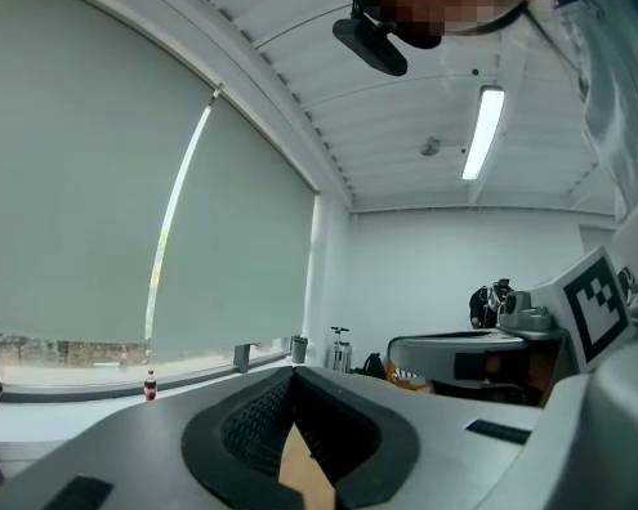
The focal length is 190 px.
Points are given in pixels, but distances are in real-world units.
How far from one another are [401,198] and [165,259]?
346.3cm

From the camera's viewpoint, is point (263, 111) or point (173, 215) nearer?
point (173, 215)

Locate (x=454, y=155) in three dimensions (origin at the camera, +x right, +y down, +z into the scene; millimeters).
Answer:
(1742, -1284, 2172)

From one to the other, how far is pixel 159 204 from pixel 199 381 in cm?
124.6

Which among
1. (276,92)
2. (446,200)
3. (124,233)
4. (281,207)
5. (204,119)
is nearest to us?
(124,233)

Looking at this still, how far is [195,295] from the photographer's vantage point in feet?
3.467

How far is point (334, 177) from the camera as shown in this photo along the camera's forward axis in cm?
263.0

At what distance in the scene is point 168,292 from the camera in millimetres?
894

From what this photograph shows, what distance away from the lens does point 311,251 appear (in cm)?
259.5

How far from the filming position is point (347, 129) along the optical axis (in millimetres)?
2062

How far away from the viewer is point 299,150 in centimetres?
205.3

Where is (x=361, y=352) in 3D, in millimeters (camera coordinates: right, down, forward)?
(736, 1591, 2989)

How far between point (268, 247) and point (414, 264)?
2.456m

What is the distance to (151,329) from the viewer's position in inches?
30.63

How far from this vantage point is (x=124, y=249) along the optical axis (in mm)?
686

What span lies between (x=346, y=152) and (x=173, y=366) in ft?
9.514

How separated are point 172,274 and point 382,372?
2.711m

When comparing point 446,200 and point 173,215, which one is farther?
point 446,200

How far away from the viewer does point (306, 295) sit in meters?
2.452

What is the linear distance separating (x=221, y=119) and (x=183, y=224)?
3.023 ft

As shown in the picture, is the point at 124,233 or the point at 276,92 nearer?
the point at 124,233

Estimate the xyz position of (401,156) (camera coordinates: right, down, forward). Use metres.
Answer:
(1.093, -1.290, 2.393)

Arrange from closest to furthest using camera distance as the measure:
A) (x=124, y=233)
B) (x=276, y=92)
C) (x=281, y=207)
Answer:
(x=124, y=233), (x=276, y=92), (x=281, y=207)
